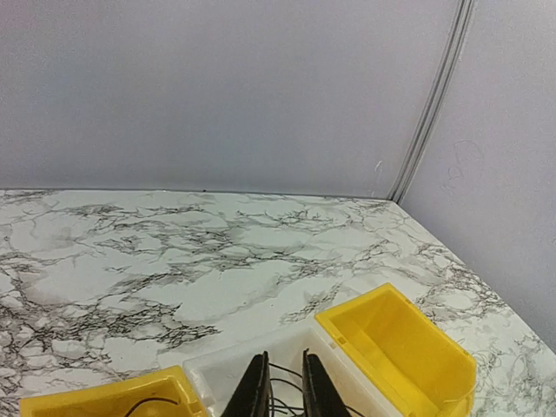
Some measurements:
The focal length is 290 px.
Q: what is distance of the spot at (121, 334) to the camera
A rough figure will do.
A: The depth is 0.25 m.
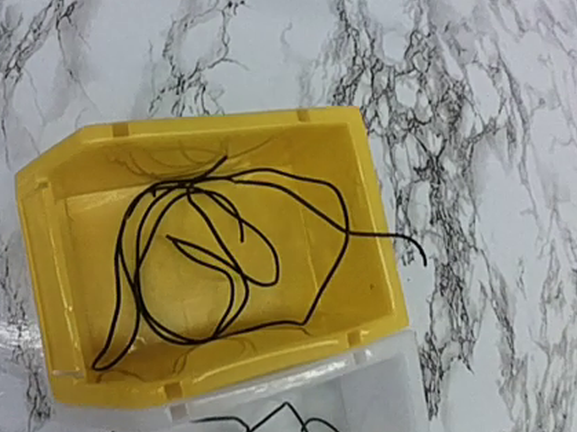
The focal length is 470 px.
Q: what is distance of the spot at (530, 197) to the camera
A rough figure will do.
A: The depth is 0.41 m.
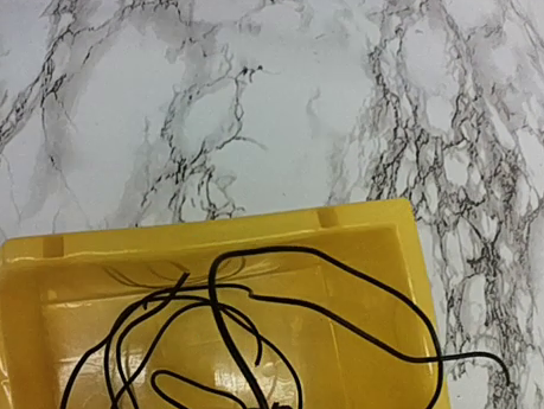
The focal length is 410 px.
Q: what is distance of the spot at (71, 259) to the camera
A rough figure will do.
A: The depth is 0.11 m.
